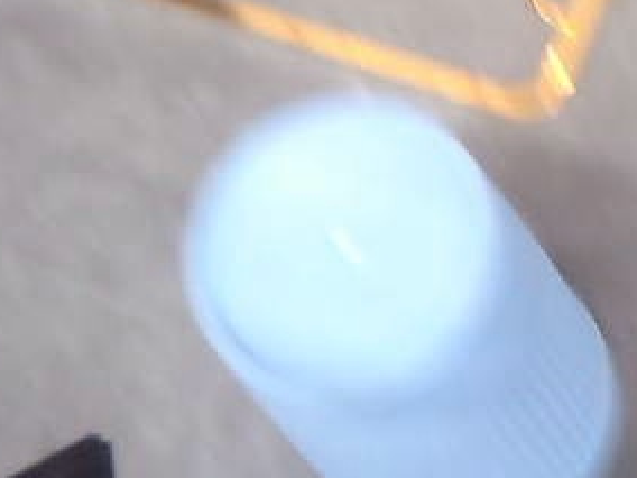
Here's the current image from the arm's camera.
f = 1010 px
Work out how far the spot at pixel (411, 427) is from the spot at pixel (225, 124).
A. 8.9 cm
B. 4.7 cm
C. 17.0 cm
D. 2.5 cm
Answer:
C
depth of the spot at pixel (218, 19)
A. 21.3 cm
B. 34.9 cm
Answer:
B
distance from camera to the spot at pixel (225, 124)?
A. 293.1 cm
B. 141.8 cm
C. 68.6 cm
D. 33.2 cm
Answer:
D
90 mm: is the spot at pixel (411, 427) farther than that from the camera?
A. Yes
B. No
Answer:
A
